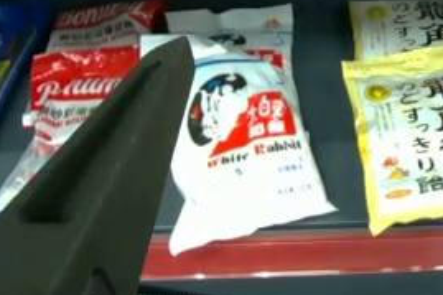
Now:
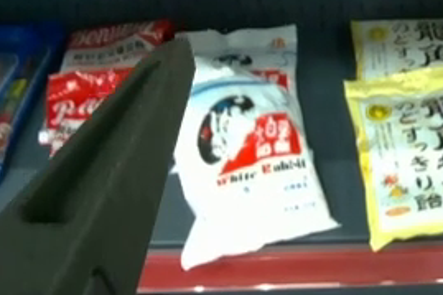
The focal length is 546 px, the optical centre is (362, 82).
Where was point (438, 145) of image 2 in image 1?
[441, 126]
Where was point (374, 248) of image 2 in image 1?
[374, 232]
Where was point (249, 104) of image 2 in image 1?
[241, 83]
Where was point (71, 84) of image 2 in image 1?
[56, 65]
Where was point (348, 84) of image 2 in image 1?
[346, 64]
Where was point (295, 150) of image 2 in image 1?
[290, 131]
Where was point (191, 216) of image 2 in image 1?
[181, 200]
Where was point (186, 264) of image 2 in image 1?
[175, 249]
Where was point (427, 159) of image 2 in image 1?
[429, 140]
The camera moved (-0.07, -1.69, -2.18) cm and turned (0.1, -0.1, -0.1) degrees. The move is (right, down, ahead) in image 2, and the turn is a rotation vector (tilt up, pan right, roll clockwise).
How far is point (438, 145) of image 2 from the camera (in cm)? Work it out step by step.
Same point in image 1: (441, 126)
Lens distortion: small
Without the rotation = (441, 126) rotated by (-0.1, 0.1, 0.1) degrees = (442, 127)
Disparity in y = 127 - 145 = -18 px
Pixels from centre = 127 - 82 = 45 px
Depth = (focal length · move down - pixels from centre · move ahead) / disparity = (546 · (-1.69) - 45 · (-2.18)) / (-18) = (-922.74 - (-98.1)) / (-18) = -824.64 / (-18) = 45.8 cm
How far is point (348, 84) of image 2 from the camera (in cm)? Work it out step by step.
Same point in image 1: (346, 64)
Lens distortion: small
Without the rotation = (346, 64) rotated by (-0.1, 0.1, 0.1) degrees = (347, 65)
Disparity in y = 65 - 84 = -19 px
Pixels from centre = 65 - 82 = -17 px
Depth = (focal length · move down - pixels from centre · move ahead) / disparity = (546 · (-1.69) - (-17) · (-2.18)) / (-19) = (-922.74 - 37.06) / (-19) = -959.8 / (-19) = 50.5 cm
